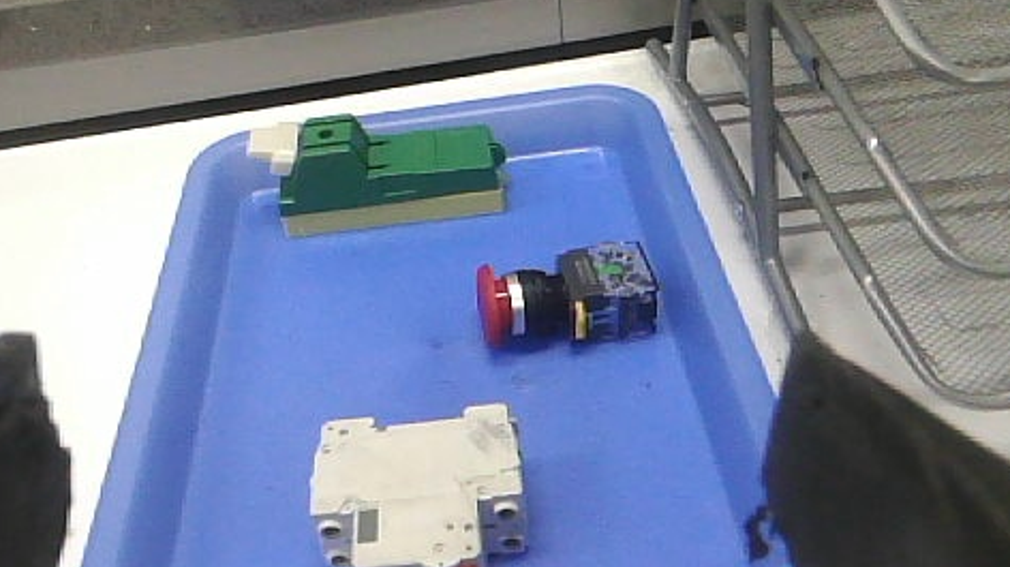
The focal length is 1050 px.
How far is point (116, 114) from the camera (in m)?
0.681
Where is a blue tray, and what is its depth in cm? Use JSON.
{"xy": [277, 332], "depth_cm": 50.0}
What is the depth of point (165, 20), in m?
0.640
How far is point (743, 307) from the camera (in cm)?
47.5
